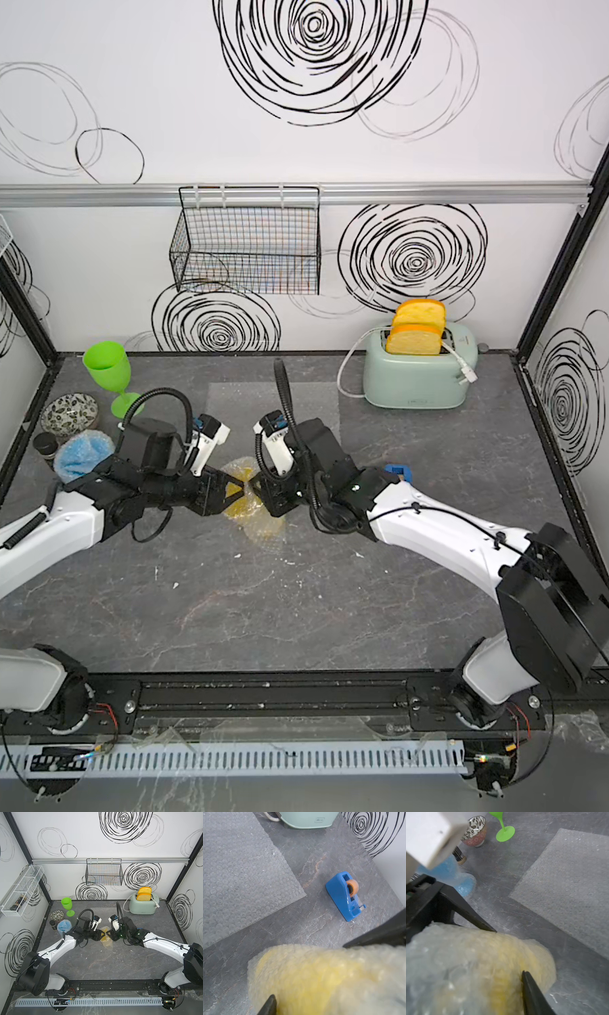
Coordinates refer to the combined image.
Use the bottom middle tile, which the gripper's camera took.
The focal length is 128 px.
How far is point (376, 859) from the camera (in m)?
0.590
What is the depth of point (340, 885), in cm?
32.1
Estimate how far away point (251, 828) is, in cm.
29.4
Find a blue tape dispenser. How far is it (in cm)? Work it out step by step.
Position in the image: (345, 895)
Edges: (335, 875), (359, 914)
Apparent size = √((359 - 335)² + (914 - 875)²) = 46 px
Actual size ≈ 11.5 cm
Distance = focal length · actual size / apparent size = 128 · 11.5 / 46 = 32.0 cm
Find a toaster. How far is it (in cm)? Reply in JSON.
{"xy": [305, 818], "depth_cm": 33.9}
